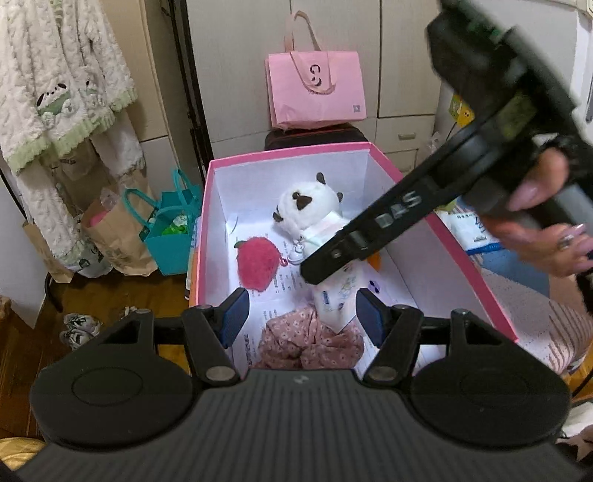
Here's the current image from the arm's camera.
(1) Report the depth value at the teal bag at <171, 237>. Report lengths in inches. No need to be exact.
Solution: 32 inches
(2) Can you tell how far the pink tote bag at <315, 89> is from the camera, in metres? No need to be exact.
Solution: 0.82 metres
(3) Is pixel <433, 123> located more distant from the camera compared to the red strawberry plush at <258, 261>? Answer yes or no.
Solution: yes
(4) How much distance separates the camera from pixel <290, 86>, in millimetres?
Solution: 808 millimetres
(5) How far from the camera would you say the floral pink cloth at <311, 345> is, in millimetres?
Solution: 197 millimetres
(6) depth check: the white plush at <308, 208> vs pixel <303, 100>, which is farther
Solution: pixel <303, 100>
